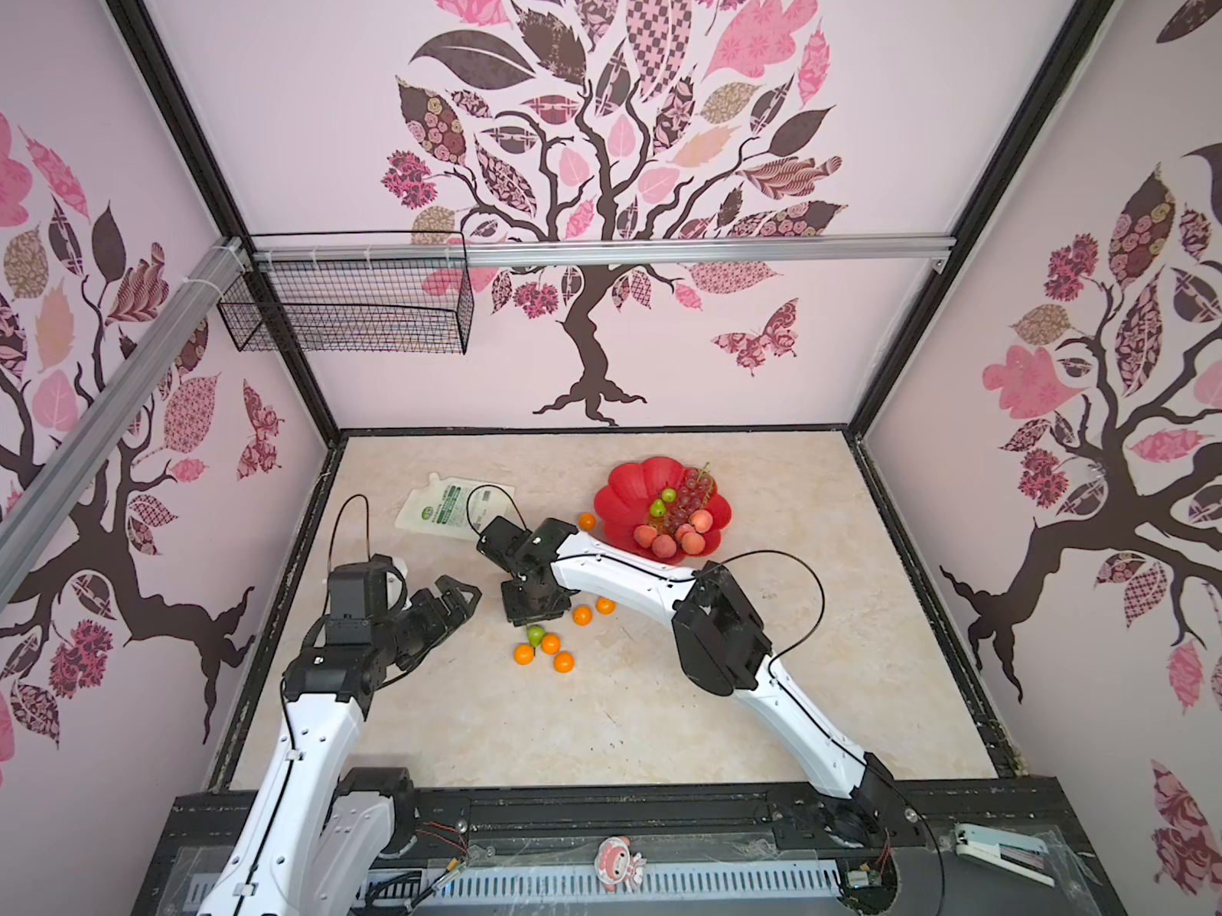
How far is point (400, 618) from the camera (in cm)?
68.0
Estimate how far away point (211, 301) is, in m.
0.813
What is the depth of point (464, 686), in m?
0.888
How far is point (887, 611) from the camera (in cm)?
96.3
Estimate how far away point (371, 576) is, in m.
0.620
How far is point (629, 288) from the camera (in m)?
1.029
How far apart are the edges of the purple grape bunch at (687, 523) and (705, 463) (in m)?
0.127
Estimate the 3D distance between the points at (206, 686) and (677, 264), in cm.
103.6
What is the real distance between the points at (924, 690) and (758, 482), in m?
0.458
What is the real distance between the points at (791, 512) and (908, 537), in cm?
25.0
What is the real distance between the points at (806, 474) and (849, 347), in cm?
27.7
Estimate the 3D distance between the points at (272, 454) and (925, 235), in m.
1.240
